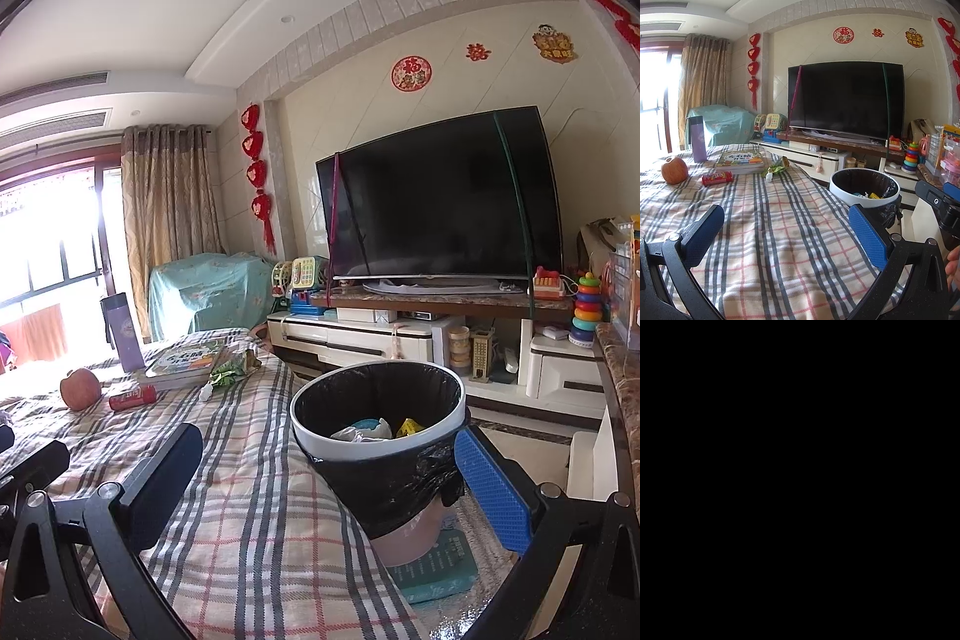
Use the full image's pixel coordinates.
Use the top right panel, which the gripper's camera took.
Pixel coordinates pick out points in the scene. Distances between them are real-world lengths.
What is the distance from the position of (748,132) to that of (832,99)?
112.9 cm

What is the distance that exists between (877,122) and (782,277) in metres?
1.347

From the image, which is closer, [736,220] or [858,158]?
[736,220]

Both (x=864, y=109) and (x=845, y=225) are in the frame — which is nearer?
(x=845, y=225)

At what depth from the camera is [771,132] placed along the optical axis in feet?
5.796

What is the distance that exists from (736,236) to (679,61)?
9.582 ft

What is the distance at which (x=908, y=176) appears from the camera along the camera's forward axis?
95.8cm

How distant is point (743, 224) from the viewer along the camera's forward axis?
24.5cm

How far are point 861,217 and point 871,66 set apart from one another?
1447 mm

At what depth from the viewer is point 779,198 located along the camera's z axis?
33.7 cm

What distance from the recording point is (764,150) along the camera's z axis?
704 millimetres

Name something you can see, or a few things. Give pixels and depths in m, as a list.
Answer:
- plaid-covered table [768,221]: 0.265 m
- red can [717,178]: 0.381 m
- apple [674,170]: 0.340 m
- green wrapper [777,168]: 0.448 m
- purple bottle [699,139]: 0.514 m
- bin [864,188]: 0.476 m

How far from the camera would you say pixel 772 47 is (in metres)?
1.764

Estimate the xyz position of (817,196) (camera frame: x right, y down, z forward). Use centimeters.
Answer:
(4.1, 8.6, 35.1)

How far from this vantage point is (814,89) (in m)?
1.452

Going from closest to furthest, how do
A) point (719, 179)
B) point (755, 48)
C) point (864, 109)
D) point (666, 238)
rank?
point (666, 238) < point (719, 179) < point (864, 109) < point (755, 48)

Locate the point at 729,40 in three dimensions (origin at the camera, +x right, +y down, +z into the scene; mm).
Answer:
(-1306, -2360, 2052)

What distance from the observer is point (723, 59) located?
2.106 meters
